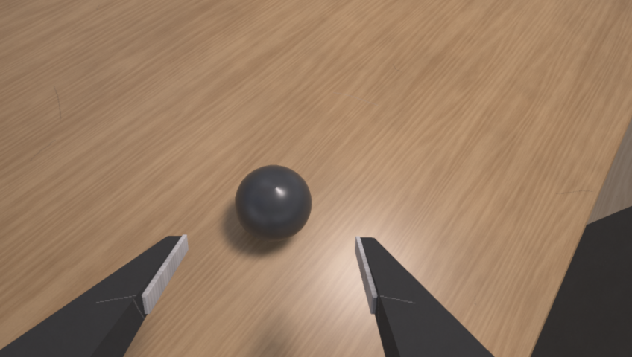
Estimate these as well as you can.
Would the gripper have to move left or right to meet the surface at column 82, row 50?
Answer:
left
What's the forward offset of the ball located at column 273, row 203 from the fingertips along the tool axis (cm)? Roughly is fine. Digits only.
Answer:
5
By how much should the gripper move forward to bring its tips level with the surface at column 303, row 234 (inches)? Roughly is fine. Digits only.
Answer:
3
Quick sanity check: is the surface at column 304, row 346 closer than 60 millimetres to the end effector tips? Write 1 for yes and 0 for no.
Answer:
0
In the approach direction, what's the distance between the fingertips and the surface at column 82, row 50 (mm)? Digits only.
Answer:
154
